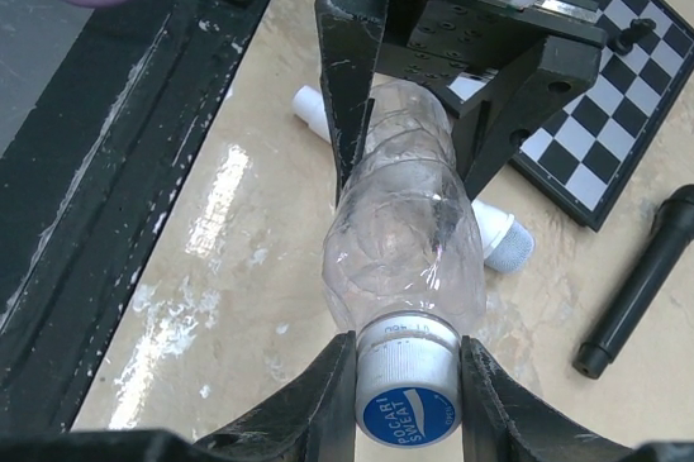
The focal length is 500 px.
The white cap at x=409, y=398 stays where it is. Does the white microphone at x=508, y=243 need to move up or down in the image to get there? down
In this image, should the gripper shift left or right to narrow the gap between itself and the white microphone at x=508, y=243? right
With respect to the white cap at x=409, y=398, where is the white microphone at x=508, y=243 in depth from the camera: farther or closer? farther
